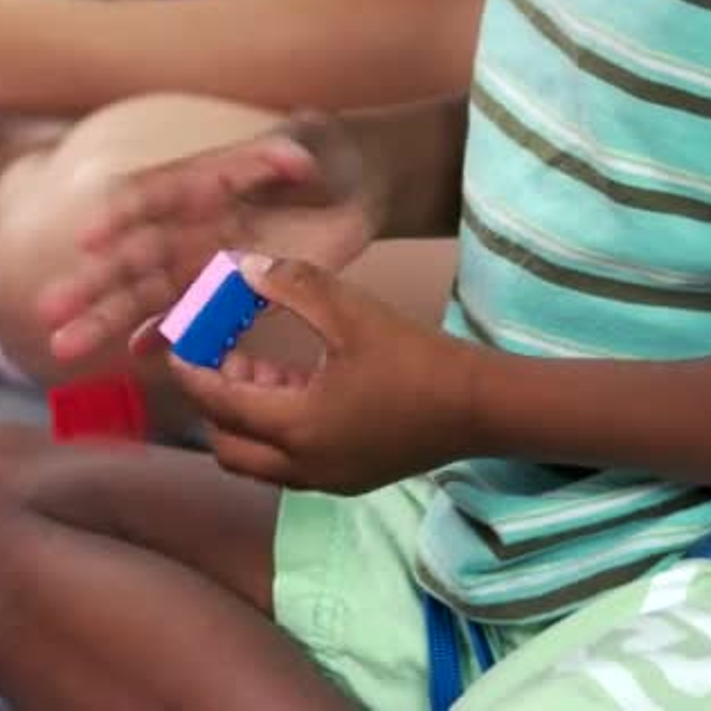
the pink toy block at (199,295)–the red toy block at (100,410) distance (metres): 0.18
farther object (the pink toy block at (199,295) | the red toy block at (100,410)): red toy block
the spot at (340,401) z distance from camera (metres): 0.78
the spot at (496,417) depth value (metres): 0.79
